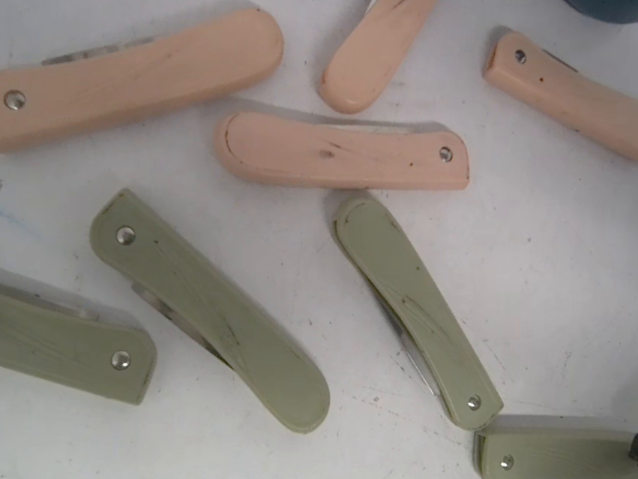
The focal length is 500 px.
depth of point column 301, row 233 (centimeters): 18.8
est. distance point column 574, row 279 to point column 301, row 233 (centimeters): 12.8
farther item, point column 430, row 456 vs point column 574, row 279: point column 574, row 279
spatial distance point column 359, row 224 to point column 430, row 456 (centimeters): 9.2
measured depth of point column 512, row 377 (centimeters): 21.3
